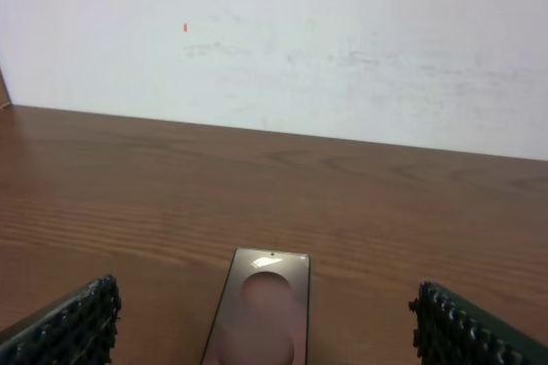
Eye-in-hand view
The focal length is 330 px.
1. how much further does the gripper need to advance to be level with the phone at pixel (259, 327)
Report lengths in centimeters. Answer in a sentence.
The gripper's remaining advance to be level with the phone at pixel (259, 327) is 12.1cm.
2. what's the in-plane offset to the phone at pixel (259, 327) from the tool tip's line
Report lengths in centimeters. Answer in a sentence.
Before approaching the phone at pixel (259, 327), the arm must first move 1.2cm to the left and 15.6cm down.
